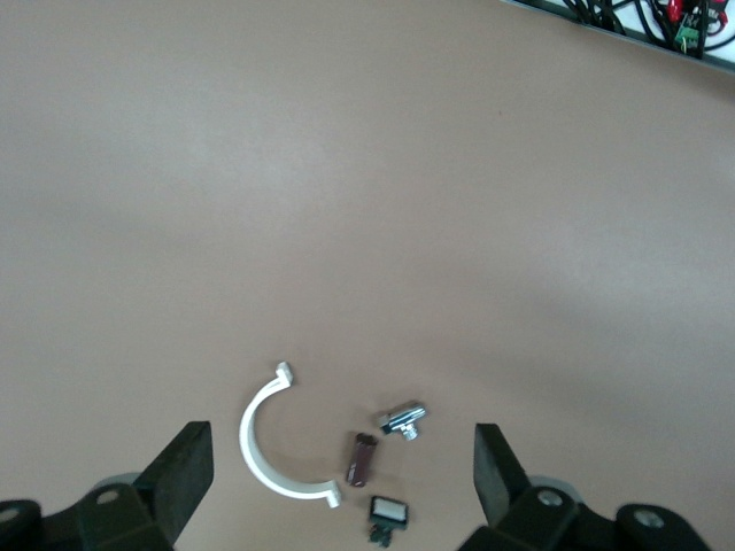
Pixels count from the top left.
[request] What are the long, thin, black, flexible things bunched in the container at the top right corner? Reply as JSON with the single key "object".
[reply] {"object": "cables"}
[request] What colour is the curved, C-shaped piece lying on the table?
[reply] The C-shaped piece is white.
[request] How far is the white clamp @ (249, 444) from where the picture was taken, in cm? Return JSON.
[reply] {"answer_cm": 57.6}
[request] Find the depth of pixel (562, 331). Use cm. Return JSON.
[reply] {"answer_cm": 55.1}
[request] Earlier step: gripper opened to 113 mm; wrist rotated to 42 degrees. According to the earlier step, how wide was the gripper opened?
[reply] 113 mm
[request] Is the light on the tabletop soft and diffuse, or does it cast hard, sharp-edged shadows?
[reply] Soft and diffuse
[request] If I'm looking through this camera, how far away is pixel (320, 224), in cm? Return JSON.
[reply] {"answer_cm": 54.7}
